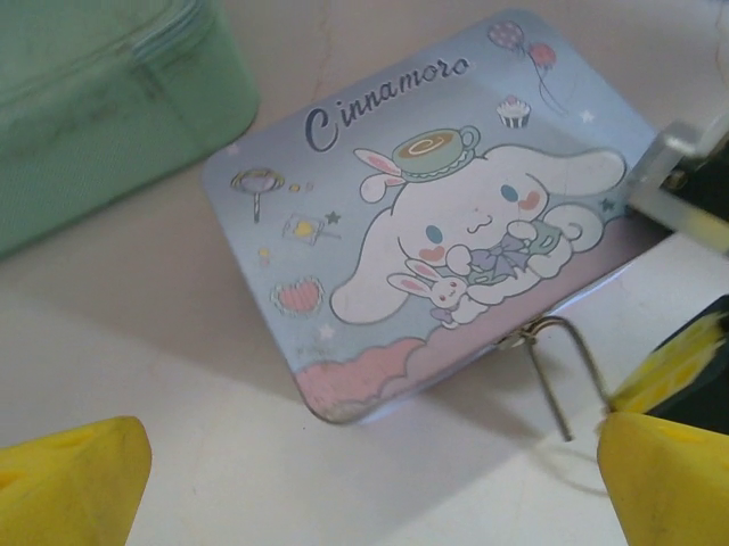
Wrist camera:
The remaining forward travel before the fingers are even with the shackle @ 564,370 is 11.0 cm.
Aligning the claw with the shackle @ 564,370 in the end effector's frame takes 9.7 cm right and 6.8 cm down.
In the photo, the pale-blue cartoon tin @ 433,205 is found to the right of the gripper.
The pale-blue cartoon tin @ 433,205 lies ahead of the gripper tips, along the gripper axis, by 9.6 cm.
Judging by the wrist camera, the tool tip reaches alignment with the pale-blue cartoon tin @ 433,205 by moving up.
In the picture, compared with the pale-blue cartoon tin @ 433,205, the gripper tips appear lower.
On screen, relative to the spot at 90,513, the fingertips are higher.
